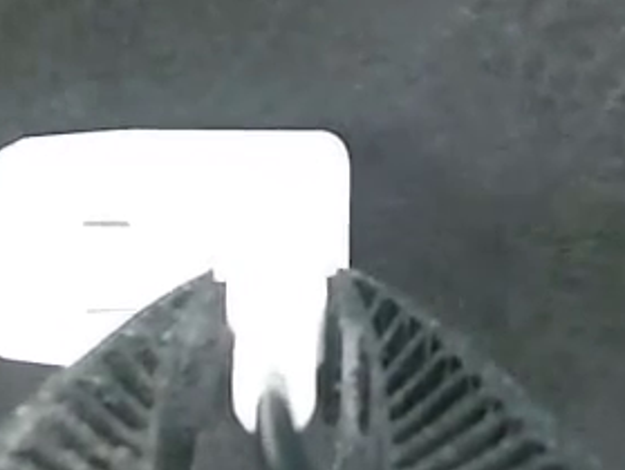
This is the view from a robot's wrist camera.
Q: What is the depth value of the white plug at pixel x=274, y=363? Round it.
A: It's 13 cm away.
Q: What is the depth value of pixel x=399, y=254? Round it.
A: It's 15 cm away.
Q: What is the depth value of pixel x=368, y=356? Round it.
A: It's 11 cm away.
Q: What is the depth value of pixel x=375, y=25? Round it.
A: It's 14 cm away.
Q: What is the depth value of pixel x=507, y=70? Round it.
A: It's 14 cm away.
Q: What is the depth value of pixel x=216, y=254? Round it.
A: It's 13 cm away.
